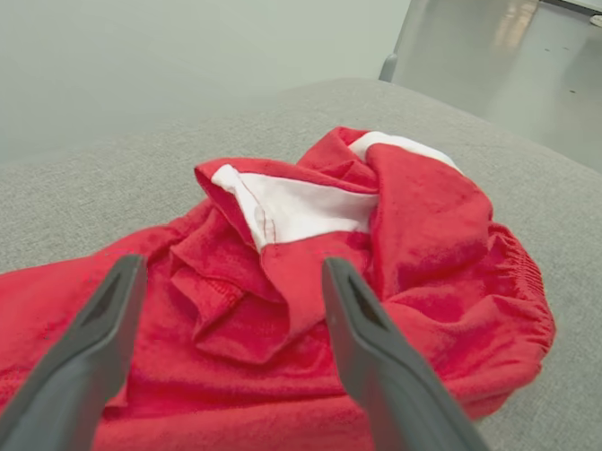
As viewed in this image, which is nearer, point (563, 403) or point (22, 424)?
point (22, 424)

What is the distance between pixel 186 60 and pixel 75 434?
0.71 metres

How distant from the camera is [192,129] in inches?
15.08

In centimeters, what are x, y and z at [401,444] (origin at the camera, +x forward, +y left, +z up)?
(6.8, -1.5, -3.3)

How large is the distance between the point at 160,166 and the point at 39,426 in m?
0.28

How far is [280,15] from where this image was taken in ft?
2.58

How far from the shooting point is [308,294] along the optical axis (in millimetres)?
172

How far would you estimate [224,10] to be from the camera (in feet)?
2.27

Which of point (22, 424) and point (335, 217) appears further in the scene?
point (335, 217)

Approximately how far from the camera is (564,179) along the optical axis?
1.511ft

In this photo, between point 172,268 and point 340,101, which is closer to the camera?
point 172,268

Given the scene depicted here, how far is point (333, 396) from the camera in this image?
0.17 meters

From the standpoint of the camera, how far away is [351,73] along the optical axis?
3.395 feet

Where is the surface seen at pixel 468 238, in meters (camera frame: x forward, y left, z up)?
(0.239, -0.083, -0.007)

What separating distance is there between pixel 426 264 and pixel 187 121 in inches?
10.55

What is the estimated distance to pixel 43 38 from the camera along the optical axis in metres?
0.51

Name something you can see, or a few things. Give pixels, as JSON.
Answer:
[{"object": "polished floor", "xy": [525, 64]}]

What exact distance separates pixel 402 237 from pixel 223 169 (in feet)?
0.30
